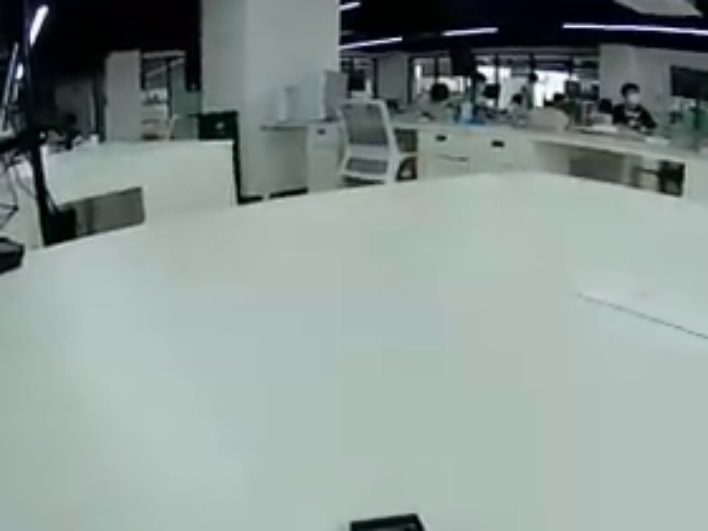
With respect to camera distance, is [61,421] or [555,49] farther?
[555,49]

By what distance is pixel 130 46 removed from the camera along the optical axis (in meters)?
5.27

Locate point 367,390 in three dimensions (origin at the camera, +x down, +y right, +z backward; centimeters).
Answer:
(5.0, 0.5, -21.0)

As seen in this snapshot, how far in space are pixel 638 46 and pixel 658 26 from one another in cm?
32.1

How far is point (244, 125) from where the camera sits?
5.04m

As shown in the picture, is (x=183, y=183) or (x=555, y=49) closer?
(x=183, y=183)

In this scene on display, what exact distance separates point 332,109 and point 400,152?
1156 millimetres

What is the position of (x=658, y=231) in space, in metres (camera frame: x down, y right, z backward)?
(-0.044, 0.313, -0.491)

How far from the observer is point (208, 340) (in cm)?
26.5

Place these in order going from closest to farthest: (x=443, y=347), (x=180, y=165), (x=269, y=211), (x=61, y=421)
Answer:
(x=61, y=421), (x=443, y=347), (x=269, y=211), (x=180, y=165)

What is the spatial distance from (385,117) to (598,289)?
10.150ft

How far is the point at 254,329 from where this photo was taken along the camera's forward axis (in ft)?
0.90

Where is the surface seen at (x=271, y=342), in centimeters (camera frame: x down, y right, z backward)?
(3.7, -4.0, -25.7)

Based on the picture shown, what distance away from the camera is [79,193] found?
6.044ft

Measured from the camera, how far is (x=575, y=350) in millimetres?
237

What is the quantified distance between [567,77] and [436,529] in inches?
215.98

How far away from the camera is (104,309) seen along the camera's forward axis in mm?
317

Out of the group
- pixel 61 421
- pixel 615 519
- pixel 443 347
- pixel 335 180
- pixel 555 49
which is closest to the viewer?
pixel 615 519

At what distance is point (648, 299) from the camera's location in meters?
0.30

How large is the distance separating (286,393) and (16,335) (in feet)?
0.65

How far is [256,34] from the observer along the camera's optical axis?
490.9cm

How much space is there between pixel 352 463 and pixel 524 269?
0.780ft

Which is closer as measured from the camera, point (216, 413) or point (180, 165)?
point (216, 413)
